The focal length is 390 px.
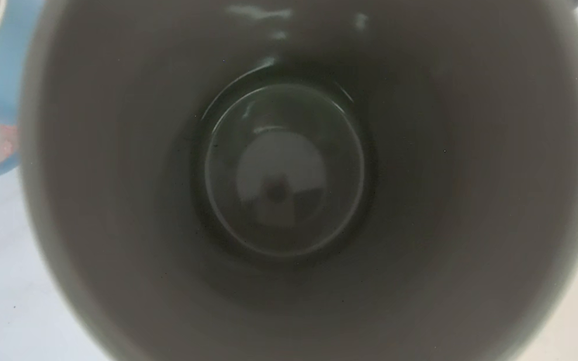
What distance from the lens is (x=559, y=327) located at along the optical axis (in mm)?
245

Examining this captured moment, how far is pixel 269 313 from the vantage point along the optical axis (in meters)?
0.097

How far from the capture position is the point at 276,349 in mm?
78

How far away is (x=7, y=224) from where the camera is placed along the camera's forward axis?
10.81 inches

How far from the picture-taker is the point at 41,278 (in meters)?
0.268

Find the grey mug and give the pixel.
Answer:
[300, 149]
